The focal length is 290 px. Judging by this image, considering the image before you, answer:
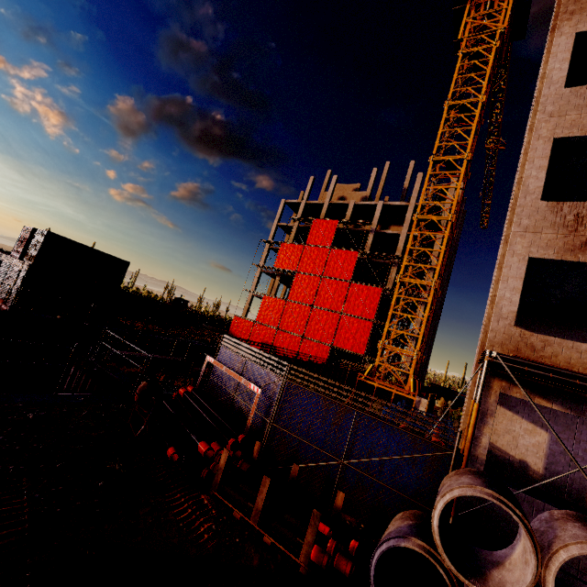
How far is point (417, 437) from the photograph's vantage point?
586 centimetres

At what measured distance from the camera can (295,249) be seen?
40688mm

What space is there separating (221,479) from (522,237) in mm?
10329

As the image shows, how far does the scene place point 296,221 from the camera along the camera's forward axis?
44.6 meters

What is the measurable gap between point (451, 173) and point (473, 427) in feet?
79.2

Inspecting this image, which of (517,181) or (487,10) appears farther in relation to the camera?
(487,10)

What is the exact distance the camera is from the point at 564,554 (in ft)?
11.6

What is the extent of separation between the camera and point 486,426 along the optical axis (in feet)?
26.1

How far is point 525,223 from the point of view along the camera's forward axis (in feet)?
29.0

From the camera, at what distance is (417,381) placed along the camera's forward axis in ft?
69.4

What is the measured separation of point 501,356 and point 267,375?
18.0ft

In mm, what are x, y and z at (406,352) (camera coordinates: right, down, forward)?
(7640, 3990, 19797)

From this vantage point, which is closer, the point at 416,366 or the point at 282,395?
the point at 282,395

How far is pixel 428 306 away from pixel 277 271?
26189mm

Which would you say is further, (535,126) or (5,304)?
(5,304)

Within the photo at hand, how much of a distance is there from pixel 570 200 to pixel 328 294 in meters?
25.4

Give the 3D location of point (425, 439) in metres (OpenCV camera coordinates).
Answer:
(2.57, 2.86, 5.73)

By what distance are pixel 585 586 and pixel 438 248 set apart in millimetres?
30976

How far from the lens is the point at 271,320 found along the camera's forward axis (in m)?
39.4

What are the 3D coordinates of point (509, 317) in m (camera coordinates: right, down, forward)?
(6.17, 0.69, 8.38)

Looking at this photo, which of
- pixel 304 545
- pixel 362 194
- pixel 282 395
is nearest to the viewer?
pixel 304 545

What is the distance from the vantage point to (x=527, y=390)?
775cm

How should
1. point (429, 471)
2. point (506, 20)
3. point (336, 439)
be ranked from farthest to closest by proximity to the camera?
point (506, 20) > point (336, 439) > point (429, 471)
